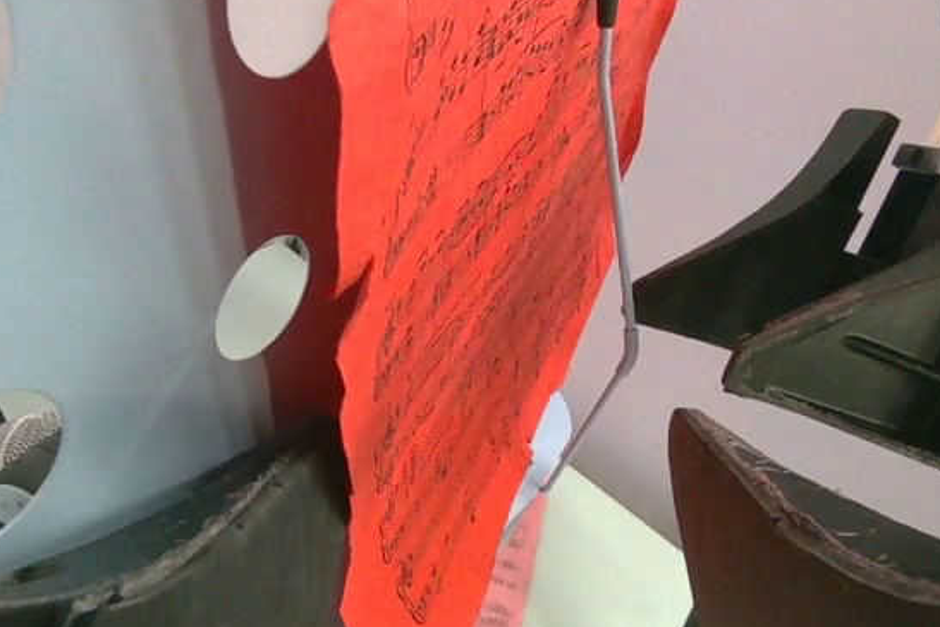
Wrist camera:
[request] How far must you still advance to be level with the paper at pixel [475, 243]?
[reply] 4.3 cm
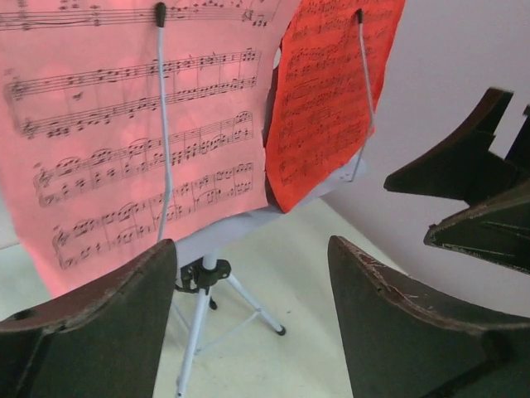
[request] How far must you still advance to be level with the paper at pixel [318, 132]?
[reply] 21.8 cm
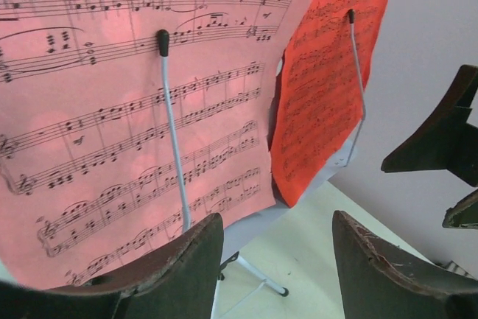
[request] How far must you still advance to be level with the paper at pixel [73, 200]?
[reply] 1.8 cm
